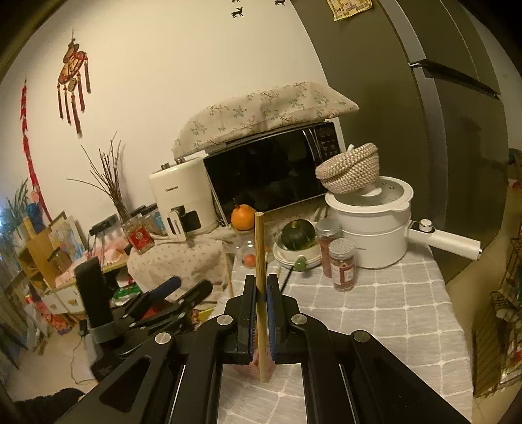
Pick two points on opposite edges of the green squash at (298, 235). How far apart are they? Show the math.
Real size ≈ 8.8 cm
Opposite edges: (298, 219), (298, 250)
Size in pixels = 250 - 219 = 31 px
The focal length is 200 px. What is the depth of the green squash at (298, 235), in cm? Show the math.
Depth = focal length × real size / size in pixels = 200 × 8.8 / 31 = 56.8 cm
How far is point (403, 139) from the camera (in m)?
0.47
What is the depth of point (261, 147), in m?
0.58
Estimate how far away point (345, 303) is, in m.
0.40
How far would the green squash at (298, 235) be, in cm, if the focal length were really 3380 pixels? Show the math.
Depth = focal length × real size / size in pixels = 3380 × 8.8 / 31 = 959.5 cm
